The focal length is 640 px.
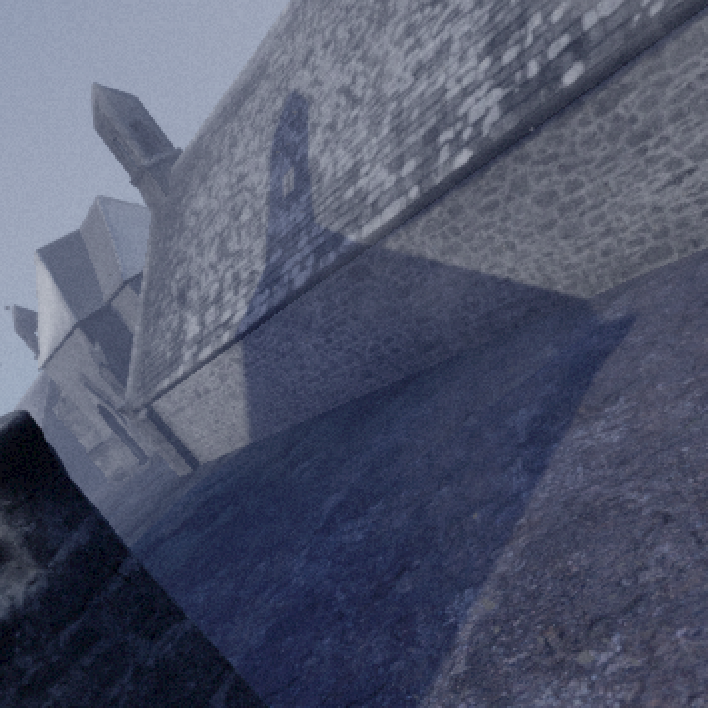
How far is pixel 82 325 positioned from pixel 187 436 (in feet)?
39.8

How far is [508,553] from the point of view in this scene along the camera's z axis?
5.51 metres

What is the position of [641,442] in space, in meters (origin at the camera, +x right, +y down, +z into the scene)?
(2.60, 0.83, 5.79)

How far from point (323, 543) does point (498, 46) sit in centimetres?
806

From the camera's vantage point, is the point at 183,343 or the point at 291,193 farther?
the point at 183,343

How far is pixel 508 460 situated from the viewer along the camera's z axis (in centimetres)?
715

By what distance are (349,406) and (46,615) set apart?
11.8 meters

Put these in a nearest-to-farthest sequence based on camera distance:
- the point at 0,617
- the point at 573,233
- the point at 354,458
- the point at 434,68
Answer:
the point at 0,617 → the point at 573,233 → the point at 354,458 → the point at 434,68

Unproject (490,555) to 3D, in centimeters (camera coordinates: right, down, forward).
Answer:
(123, 185, 566)

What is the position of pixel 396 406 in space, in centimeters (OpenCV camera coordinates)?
(81, 106, 1219)

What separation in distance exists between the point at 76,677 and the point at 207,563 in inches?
319

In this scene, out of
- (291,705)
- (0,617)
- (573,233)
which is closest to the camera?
(0,617)

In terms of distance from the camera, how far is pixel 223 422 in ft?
63.5

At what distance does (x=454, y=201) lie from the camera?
11.1m

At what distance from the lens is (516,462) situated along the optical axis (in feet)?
22.9

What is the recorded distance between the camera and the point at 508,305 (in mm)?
11507

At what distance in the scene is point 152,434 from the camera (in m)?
21.8

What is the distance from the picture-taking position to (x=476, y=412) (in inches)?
360

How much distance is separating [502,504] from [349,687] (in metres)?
2.33

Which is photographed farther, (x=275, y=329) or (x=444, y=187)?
(x=275, y=329)

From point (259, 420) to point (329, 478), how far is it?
25.0ft

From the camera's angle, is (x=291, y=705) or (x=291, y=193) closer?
(x=291, y=705)

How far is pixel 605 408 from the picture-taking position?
6.80m
